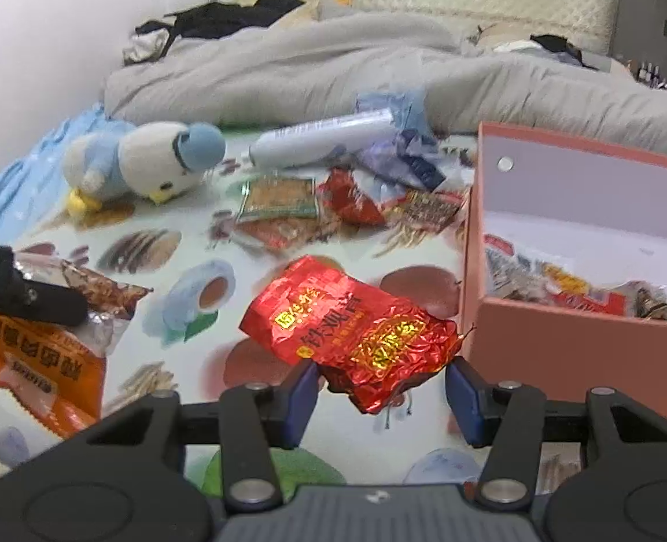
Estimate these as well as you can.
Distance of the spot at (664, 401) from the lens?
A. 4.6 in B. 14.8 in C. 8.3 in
C
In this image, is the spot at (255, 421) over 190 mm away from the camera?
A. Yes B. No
B
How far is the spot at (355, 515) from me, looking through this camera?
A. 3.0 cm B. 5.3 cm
B
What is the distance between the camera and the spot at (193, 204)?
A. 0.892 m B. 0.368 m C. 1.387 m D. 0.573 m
D
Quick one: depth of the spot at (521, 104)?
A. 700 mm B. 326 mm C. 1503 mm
A
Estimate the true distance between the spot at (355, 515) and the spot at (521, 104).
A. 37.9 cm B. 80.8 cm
B
